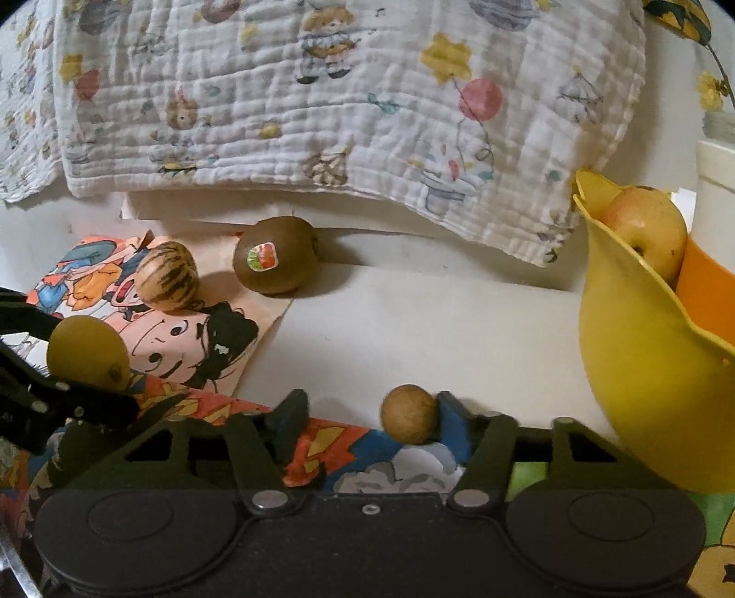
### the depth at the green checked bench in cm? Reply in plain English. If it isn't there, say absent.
absent

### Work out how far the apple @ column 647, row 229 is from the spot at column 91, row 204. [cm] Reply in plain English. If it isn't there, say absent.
Around 52.9 cm, point to point.

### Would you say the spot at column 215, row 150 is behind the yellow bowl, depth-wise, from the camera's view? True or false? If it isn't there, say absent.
true

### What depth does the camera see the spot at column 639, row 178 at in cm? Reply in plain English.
17.1 cm.

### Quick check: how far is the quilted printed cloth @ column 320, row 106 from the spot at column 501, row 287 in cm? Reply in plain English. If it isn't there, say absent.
Around 18.0 cm, point to point.

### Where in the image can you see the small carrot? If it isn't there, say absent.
absent

